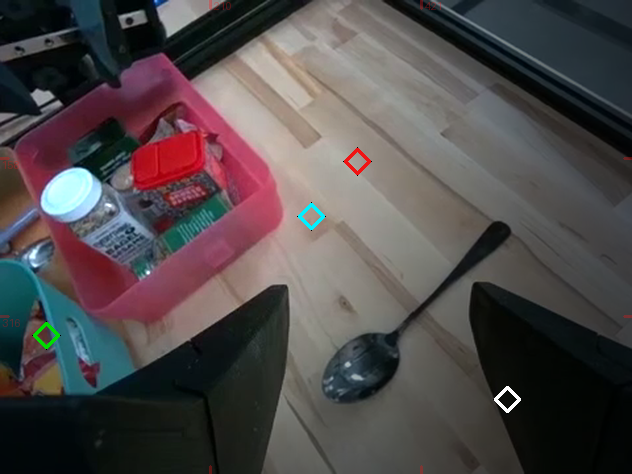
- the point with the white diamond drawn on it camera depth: 9.4 cm
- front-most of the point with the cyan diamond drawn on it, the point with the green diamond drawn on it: The point with the green diamond drawn on it
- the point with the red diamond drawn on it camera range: 43.5 cm
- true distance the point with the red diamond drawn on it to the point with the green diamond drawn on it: 30.1 cm
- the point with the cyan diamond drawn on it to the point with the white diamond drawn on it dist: 33.3 cm
